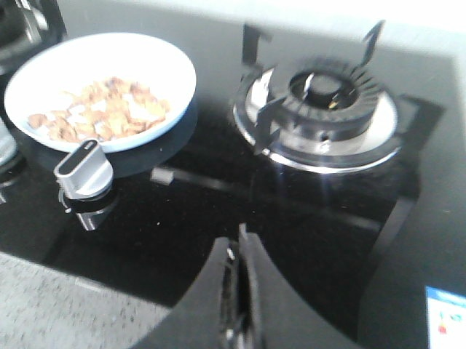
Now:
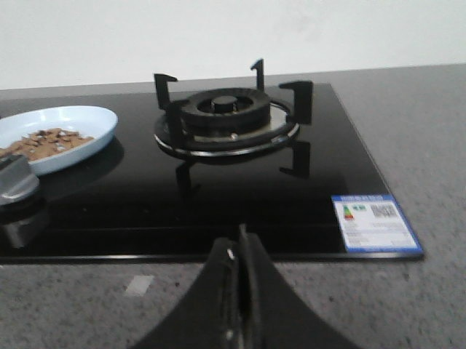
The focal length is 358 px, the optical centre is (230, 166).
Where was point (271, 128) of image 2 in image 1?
[371, 141]
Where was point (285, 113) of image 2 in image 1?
[394, 118]
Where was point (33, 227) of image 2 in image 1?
[104, 233]
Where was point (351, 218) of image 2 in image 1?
[444, 332]
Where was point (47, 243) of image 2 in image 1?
[118, 264]
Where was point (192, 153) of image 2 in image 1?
[274, 156]
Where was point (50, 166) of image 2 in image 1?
[123, 147]
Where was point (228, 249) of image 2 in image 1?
on the gripper
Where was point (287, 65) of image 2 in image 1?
[406, 7]
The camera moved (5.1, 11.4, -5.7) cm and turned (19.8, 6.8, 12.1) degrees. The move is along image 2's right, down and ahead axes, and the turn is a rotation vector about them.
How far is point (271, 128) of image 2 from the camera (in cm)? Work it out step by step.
In image 1: (371, 141)
Lens distortion: small
Without the rotation = (371, 141) rotated by (-19.8, -6.8, -12.1) degrees = (331, 240)
Shift in y = 240 - 128 = 112 px
Pixels from centre = 240 - 166 = 74 px
Depth = (focal length * move down - pixels from centre * move ahead) / shift = (358 * 11.4 - 74 * (-5.7)) / 112 = (4081.2 - (-421.8)) / 112 = 4503 / 112 = 40.2 cm
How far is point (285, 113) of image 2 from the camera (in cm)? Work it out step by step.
In image 1: (394, 118)
Lens distortion: small
Without the rotation = (394, 118) rotated by (-19.8, -6.8, -12.1) degrees = (345, 214)
Shift in y = 214 - 113 = 101 px
Pixels from centre = 214 - 166 = 48 px
Depth = (focal length * move down - pixels from centre * move ahead) / shift = (358 * 11.4 - 48 * (-5.7)) / 101 = (4081.2 - (-273.6)) / 101 = 4354.8 / 101 = 43.1 cm
